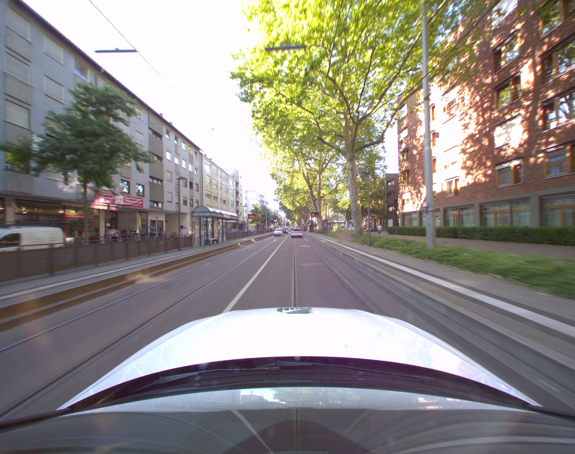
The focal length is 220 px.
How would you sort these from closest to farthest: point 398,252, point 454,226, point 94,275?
point 94,275
point 398,252
point 454,226

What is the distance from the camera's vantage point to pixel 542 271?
4166 millimetres

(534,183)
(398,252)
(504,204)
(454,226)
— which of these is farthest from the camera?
(454,226)

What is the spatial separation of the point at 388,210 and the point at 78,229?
2200 inches

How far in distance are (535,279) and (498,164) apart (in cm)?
1839

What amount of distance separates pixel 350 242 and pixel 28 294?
1566 cm

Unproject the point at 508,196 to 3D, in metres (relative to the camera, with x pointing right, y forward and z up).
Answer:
(16.55, 16.44, 2.17)

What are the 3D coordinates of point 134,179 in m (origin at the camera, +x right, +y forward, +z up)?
(-16.20, 22.20, 4.70)

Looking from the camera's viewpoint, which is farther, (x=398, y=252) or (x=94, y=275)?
(x=398, y=252)

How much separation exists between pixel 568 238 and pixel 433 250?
10558mm

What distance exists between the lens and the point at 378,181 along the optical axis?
160 ft

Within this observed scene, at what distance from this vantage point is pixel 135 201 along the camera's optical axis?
20437mm

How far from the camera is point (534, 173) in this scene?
47.8 ft

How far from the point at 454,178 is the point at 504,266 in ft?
70.6

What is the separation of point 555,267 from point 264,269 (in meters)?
7.25

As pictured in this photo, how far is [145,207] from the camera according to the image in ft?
77.8

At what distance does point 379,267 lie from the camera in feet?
20.1

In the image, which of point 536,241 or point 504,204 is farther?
point 504,204

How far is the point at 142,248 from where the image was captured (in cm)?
1032

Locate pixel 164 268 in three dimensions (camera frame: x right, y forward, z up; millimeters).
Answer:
(-4637, 7849, -1551)

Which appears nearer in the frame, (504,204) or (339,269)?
(339,269)

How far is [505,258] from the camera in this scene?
19.1 ft

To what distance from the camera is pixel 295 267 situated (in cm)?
869
